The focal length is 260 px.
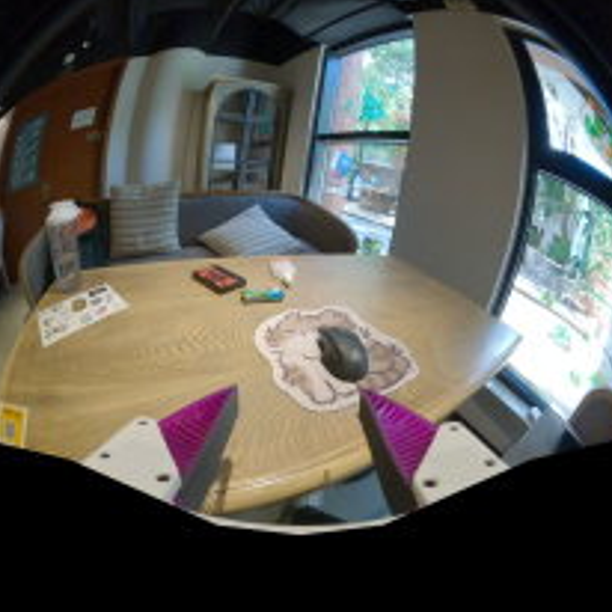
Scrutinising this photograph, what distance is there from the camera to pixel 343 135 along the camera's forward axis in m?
1.70

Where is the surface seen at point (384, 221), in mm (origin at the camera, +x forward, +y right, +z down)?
(1715, 559, -595)

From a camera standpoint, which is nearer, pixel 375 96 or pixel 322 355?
pixel 322 355

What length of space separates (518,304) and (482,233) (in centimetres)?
41.7

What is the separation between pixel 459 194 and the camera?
1016mm

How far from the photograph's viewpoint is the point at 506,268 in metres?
0.95

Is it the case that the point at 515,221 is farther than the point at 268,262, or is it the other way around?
the point at 515,221

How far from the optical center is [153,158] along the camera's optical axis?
1.92m

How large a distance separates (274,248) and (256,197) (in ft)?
1.43

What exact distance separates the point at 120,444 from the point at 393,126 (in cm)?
194.7

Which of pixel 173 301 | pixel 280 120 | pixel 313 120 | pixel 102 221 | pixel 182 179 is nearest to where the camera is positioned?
pixel 173 301

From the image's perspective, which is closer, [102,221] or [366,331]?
[366,331]

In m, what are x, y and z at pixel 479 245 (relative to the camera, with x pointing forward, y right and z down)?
(0.995, 0.818, -0.279)

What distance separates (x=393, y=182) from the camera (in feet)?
5.07

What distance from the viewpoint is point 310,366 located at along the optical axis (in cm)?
38.4

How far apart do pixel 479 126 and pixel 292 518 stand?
1802mm

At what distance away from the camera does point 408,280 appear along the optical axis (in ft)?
2.61

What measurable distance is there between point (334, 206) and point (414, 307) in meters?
1.76

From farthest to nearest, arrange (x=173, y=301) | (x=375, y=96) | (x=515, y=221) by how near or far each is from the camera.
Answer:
(x=375, y=96)
(x=515, y=221)
(x=173, y=301)

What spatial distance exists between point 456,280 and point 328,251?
776 millimetres

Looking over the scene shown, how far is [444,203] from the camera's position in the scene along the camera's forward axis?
1099 millimetres

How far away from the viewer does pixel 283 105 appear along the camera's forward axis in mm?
1976

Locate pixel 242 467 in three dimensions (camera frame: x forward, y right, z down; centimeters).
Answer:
(22.5, -6.5, 16.8)
